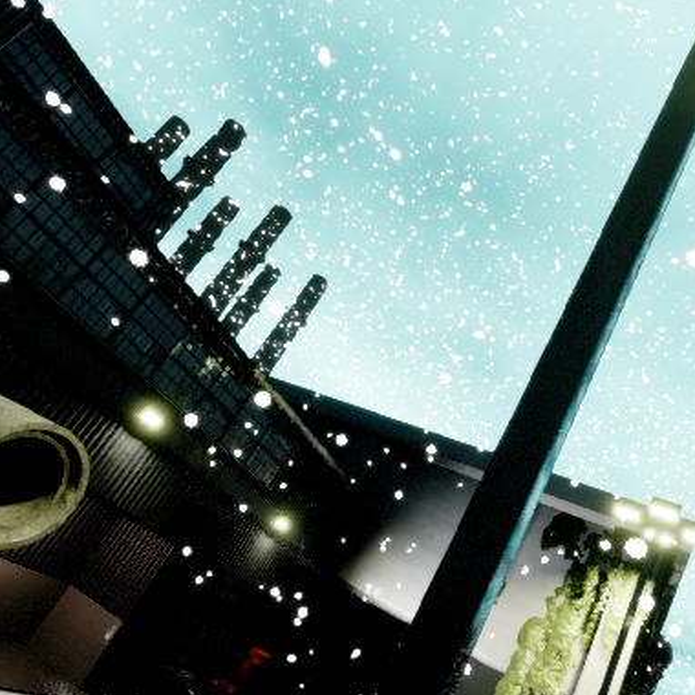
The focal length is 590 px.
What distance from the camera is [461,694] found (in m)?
19.1

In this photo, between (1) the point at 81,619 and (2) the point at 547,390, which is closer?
(2) the point at 547,390

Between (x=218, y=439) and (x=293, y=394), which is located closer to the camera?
(x=218, y=439)

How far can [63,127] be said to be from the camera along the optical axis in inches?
520

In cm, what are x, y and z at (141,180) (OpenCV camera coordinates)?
(-470, -379, 1480)

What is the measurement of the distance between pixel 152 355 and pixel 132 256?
245 inches

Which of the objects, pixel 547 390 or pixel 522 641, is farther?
pixel 522 641

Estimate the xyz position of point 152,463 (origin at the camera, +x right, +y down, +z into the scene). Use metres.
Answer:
(-4.03, 2.54, 12.66)

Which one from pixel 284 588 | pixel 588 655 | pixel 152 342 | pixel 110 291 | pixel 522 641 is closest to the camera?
pixel 110 291

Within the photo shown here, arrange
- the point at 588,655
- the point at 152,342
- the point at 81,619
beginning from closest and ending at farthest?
the point at 152,342, the point at 81,619, the point at 588,655

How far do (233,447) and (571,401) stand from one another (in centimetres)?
1331

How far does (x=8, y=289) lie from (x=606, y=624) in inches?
622

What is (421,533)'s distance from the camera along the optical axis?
19080mm

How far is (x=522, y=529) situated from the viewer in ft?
6.45

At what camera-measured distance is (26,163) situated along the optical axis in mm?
9825

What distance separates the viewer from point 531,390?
7.09ft

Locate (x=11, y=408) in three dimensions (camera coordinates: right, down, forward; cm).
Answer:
(-272, 55, 511)

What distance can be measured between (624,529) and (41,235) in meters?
16.2

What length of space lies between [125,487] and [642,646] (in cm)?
1435

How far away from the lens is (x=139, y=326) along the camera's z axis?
1194 cm

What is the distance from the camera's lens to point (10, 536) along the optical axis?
4923 millimetres

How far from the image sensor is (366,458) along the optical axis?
21.1m

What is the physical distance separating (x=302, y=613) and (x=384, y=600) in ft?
31.6
